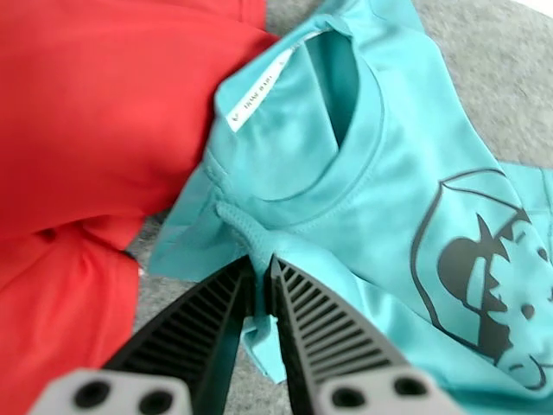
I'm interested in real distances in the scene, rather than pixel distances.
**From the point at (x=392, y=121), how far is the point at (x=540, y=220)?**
about 12.2 cm

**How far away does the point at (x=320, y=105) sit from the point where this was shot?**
about 21.5 cm

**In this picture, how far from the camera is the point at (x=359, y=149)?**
about 21.8 cm

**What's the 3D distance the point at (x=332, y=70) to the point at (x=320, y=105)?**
about 3.1 cm

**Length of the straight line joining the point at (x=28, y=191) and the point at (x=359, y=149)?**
about 16.8 cm

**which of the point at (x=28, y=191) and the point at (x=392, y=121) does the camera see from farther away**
the point at (x=392, y=121)

